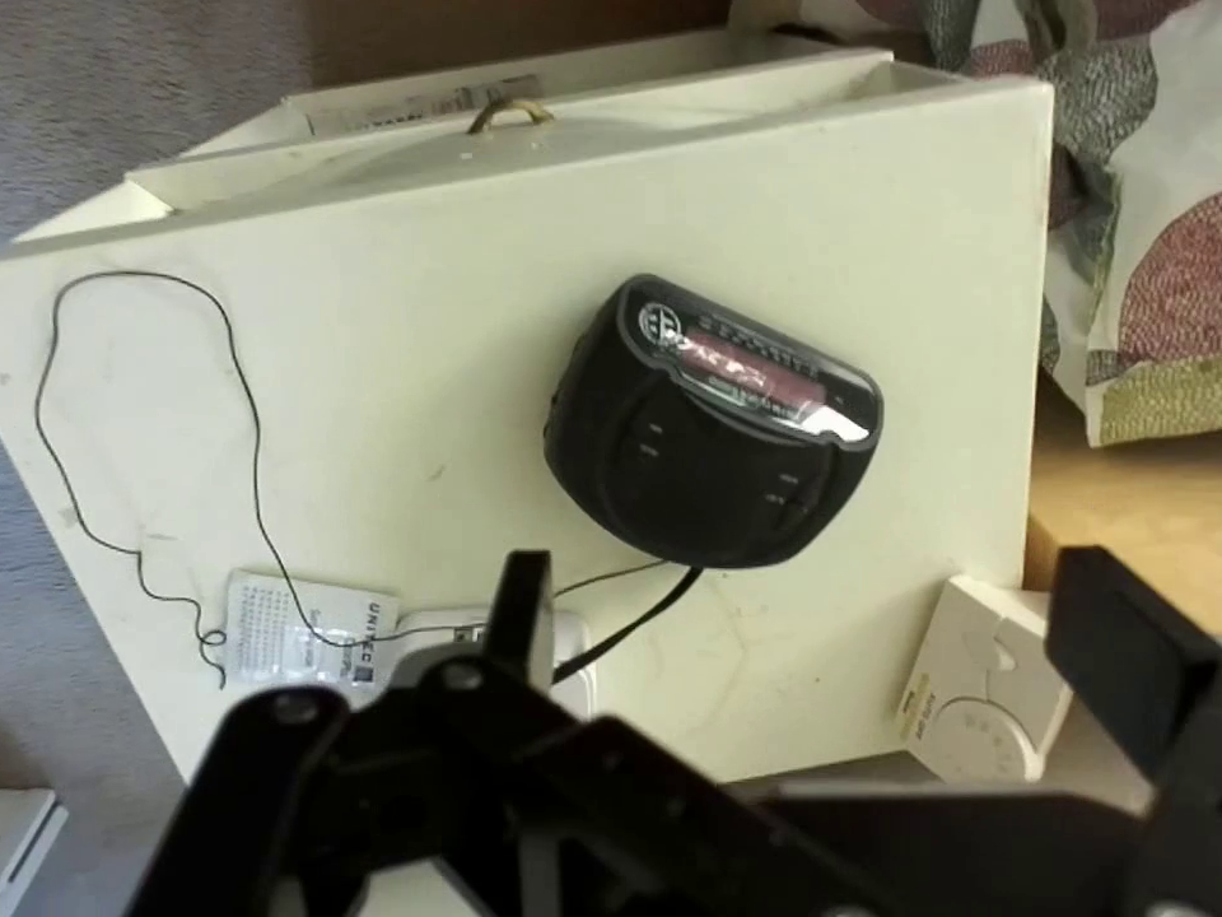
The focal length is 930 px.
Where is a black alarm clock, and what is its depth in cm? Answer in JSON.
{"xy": [713, 446], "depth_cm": 37.8}
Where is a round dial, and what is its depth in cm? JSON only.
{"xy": [982, 743], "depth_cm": 46.9}
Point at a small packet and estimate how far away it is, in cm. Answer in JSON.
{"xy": [269, 632], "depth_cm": 45.4}
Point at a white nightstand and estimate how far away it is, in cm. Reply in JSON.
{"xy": [423, 433], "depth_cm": 41.8}
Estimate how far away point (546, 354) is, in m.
0.407
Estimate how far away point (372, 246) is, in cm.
37.9
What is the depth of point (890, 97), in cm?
38.7
